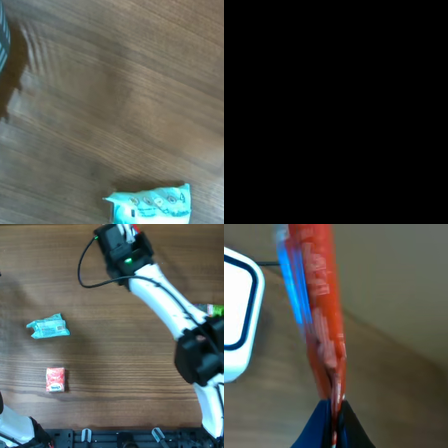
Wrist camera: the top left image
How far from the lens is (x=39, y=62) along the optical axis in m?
0.328

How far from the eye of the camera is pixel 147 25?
348 millimetres

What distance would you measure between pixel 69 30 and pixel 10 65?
0.083m

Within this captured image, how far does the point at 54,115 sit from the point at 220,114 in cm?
22.1

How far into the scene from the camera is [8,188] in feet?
1.061

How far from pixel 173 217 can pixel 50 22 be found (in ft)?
0.917

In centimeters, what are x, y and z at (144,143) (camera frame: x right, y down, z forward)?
(4.2, 4.1, 34.8)

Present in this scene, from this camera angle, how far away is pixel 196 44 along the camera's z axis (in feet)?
1.173

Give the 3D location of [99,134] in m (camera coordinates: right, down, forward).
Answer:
(-0.016, 0.029, 0.339)

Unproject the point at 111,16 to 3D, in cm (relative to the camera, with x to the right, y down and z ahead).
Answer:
(0.0, -12.0, 34.1)

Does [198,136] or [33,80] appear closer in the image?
[33,80]

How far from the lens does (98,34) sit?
338 mm

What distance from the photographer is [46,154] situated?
33.0cm

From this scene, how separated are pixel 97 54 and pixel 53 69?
57 millimetres

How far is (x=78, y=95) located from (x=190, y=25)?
17.3 cm

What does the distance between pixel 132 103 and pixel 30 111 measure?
126 millimetres

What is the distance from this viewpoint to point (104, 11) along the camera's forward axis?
1.113ft

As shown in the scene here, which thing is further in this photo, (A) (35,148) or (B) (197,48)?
(B) (197,48)

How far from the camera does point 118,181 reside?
34.3 cm

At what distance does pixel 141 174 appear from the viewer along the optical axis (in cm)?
34.8
